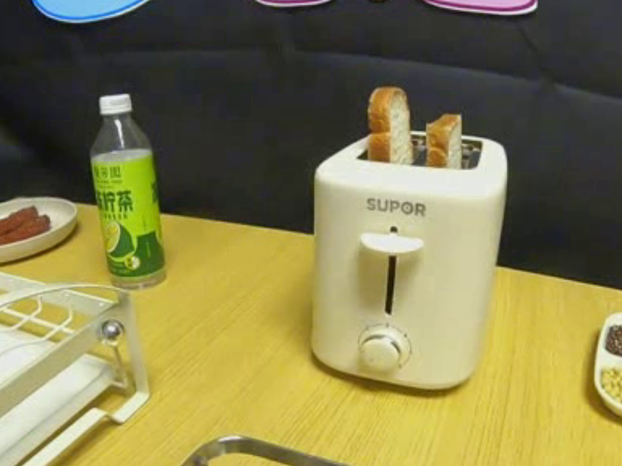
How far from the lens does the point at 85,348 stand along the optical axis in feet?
0.955

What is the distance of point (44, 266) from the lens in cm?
55.6

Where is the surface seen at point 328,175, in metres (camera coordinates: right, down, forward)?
(0.011, -0.042, 0.334)

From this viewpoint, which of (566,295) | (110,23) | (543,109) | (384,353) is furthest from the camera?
(110,23)

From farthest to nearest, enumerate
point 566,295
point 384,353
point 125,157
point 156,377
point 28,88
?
point 28,88 → point 566,295 → point 125,157 → point 156,377 → point 384,353

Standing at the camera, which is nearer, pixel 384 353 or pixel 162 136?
pixel 384 353

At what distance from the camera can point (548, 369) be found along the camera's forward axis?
390mm

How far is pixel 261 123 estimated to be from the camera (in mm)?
686

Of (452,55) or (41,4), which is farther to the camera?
(41,4)

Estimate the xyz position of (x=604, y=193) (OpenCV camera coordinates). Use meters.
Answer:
(0.364, -0.069, 0.587)

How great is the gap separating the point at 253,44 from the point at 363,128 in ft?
0.618

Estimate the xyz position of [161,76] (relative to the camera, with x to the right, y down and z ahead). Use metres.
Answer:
(-0.201, -0.259, 0.700)

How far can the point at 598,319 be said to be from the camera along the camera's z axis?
46.9cm

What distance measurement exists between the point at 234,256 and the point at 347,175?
290 mm

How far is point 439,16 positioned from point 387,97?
0.929 ft

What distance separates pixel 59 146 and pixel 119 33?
0.805ft

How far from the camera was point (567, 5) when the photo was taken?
520 millimetres

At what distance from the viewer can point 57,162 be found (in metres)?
0.812

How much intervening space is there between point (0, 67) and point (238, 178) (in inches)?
19.64

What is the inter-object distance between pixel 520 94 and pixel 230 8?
37.7 centimetres

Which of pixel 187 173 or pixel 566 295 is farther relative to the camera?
pixel 187 173

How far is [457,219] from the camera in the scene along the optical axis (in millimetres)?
302

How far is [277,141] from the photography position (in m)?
0.689
